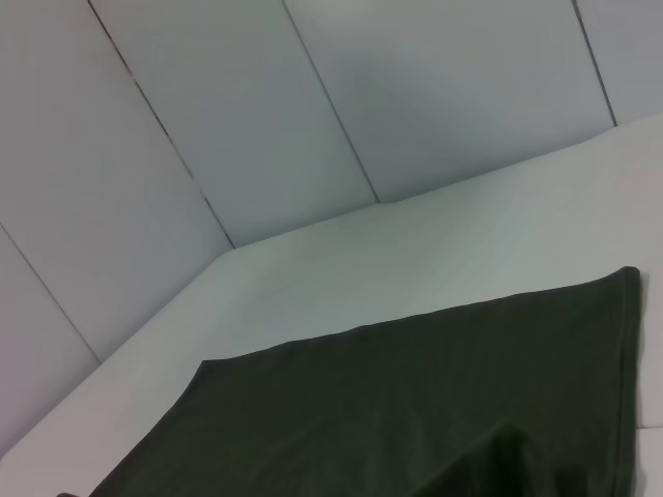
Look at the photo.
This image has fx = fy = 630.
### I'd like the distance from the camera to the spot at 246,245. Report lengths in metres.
about 1.297 metres

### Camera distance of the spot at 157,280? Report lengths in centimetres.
about 117.7 centimetres

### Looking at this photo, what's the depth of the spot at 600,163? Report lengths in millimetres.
about 815 millimetres

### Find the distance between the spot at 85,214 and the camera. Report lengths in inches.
about 42.5 inches

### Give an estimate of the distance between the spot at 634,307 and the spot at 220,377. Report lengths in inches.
about 18.6 inches

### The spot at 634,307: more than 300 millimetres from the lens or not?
yes

